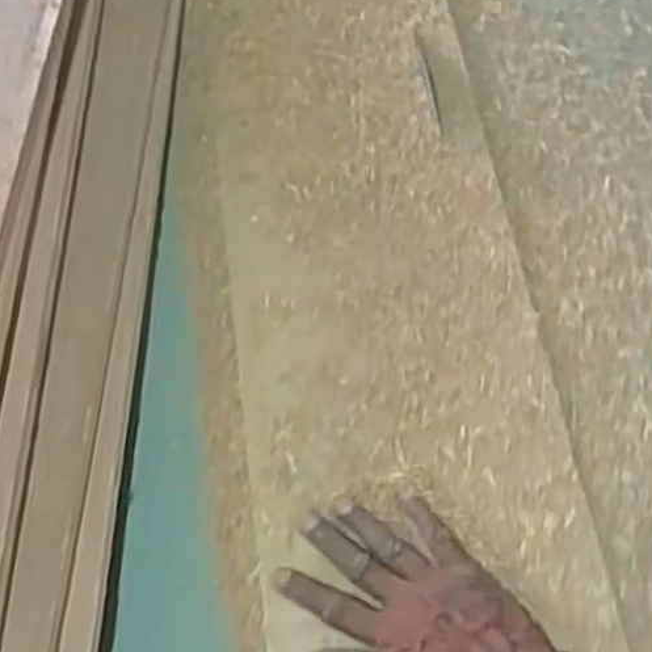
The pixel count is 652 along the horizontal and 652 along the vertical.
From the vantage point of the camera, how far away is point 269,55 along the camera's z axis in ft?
2.621

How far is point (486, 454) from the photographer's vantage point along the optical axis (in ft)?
2.068

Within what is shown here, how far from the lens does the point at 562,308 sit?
0.672m

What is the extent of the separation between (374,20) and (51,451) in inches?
18.23

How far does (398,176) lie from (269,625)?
1.157ft

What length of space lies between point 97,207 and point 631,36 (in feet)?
1.606

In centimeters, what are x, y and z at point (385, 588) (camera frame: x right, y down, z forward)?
(3.9, 16.7, 58.9)

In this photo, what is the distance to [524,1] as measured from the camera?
0.808 m

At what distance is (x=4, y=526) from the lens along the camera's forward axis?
0.606 m

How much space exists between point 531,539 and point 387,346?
6.75 inches

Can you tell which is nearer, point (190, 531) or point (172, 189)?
point (190, 531)

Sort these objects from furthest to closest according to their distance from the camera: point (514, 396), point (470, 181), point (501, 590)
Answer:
point (470, 181) → point (514, 396) → point (501, 590)

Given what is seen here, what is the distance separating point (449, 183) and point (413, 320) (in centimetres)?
12.6

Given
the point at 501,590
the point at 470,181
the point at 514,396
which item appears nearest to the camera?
the point at 501,590

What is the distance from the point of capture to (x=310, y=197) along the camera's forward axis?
0.736 meters

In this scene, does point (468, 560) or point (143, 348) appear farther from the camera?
point (143, 348)

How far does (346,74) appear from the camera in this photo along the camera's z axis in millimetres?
779

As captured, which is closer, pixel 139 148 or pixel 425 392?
pixel 425 392

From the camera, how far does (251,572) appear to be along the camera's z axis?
0.625 metres

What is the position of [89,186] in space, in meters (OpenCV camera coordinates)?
(-0.186, -0.112, 0.727)

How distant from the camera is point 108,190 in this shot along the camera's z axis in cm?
73.1

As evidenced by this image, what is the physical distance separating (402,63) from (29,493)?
18.01 inches

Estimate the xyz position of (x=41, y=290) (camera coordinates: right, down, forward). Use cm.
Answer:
(-20.5, -2.8, 67.6)
